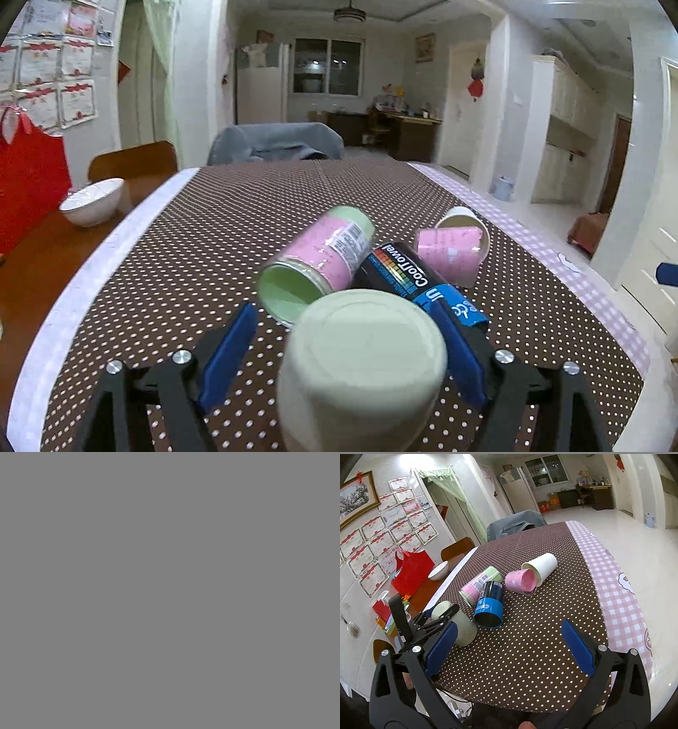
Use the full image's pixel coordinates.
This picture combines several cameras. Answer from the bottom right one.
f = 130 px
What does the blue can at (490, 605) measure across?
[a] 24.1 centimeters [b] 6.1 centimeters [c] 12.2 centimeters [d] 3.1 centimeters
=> [b]
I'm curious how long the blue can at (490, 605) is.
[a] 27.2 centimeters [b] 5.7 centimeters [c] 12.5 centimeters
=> [c]
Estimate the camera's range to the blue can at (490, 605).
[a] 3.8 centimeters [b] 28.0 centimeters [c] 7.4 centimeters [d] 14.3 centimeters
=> [b]
